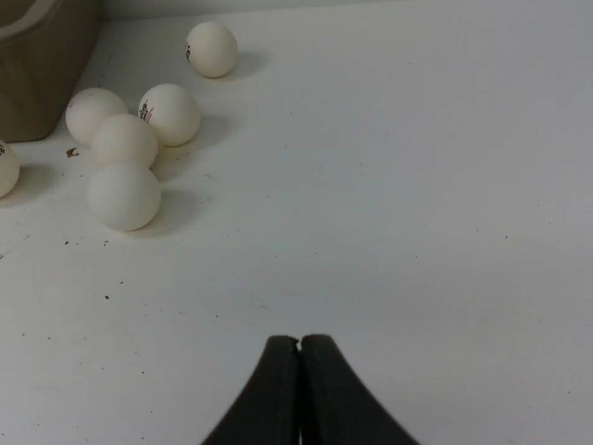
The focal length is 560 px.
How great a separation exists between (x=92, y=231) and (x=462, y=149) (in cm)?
23.5

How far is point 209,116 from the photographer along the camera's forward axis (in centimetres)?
40.7

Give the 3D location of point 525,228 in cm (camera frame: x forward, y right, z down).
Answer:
(31.2, 12.6, 0.3)

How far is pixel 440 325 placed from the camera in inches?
10.59

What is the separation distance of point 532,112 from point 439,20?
0.146 metres

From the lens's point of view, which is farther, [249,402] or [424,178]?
[424,178]

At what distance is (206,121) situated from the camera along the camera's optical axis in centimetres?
40.3

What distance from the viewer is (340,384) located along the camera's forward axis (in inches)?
3.64

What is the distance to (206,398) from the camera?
0.248 meters

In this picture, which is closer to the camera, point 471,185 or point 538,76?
point 471,185

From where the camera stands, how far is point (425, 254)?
302mm

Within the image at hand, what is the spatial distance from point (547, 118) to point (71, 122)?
315 millimetres

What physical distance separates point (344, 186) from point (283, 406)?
0.872ft

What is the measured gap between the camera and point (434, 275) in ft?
0.957

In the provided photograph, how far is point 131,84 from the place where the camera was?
44.6 centimetres

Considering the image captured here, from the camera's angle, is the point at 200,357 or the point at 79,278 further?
the point at 79,278

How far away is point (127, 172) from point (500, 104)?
257 millimetres

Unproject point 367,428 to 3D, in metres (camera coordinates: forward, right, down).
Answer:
(0.080, 0.010, 0.029)

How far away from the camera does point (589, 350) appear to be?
25.6 centimetres

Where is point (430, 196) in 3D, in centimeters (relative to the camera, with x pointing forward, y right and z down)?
(33.4, 7.9, -1.5)

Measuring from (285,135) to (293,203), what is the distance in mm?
68

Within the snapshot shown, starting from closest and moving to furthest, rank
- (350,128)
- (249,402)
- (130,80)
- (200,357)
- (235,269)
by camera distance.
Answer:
1. (249,402)
2. (200,357)
3. (235,269)
4. (350,128)
5. (130,80)

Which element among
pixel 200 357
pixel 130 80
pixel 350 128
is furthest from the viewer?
pixel 130 80
